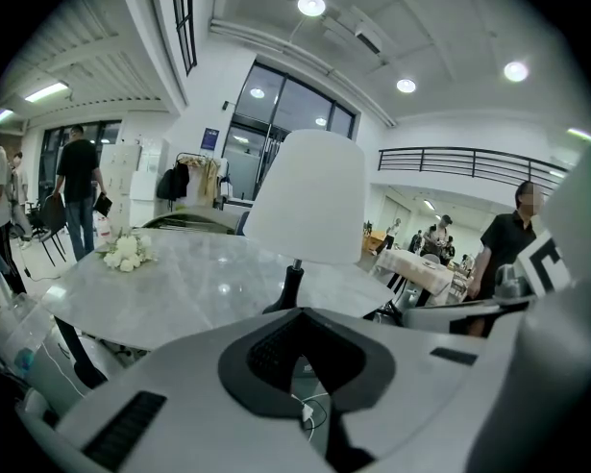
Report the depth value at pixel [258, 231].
200 millimeters
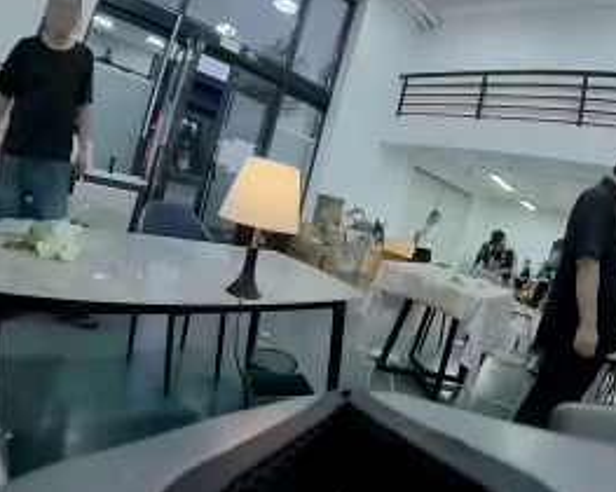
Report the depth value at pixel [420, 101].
5493 millimeters
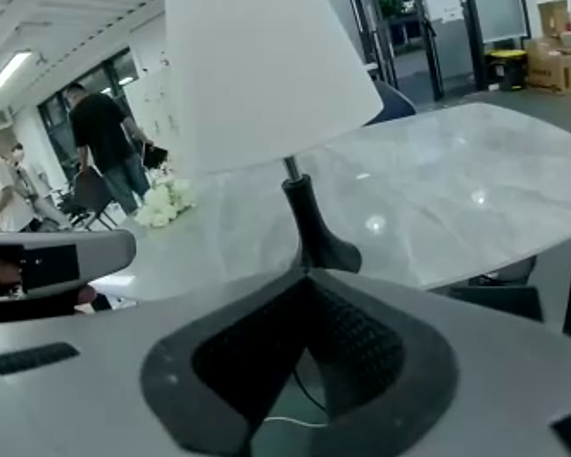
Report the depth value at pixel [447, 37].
2469 millimeters
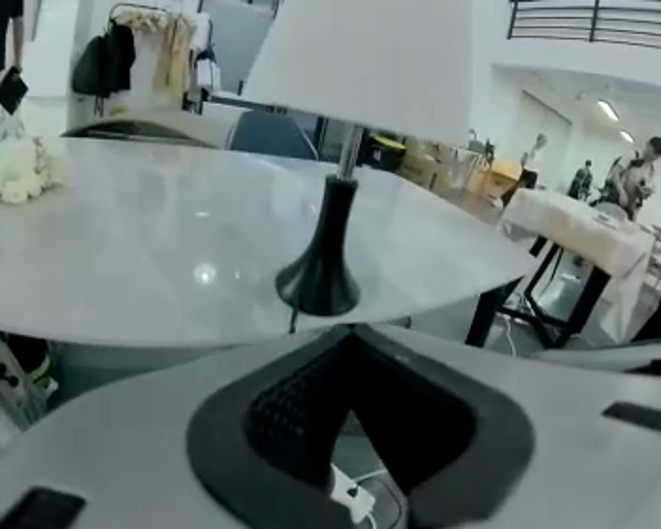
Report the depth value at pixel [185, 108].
2525 millimeters
